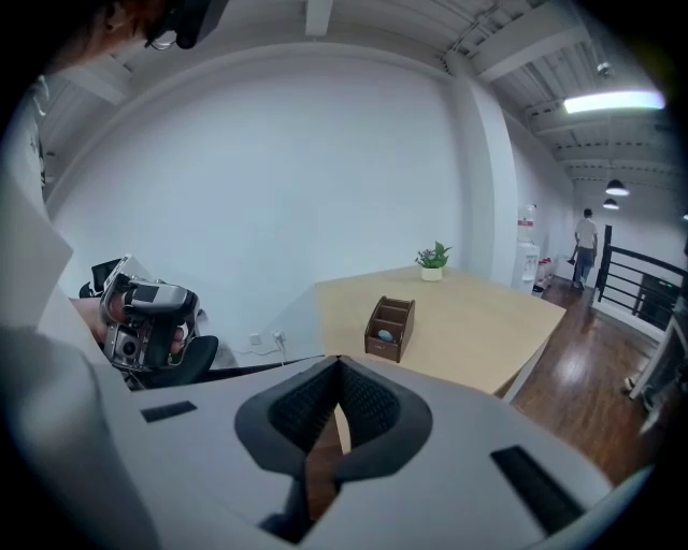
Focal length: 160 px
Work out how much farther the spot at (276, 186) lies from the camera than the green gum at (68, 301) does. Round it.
I can't spot any green gum.

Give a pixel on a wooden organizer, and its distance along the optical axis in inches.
(388, 321), 18 in

